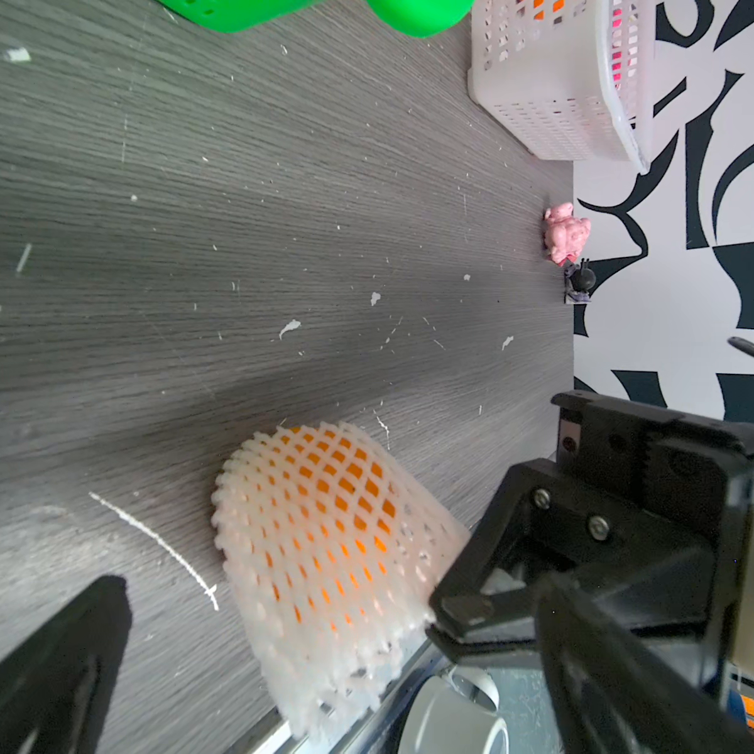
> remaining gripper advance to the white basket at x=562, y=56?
11.1 inches
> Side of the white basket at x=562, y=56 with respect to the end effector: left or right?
Right
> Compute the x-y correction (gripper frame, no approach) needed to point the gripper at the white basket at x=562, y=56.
Right 6.5 inches, up 5.2 inches
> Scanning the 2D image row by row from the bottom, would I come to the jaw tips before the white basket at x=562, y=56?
Yes
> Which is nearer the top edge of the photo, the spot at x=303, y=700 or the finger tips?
The finger tips
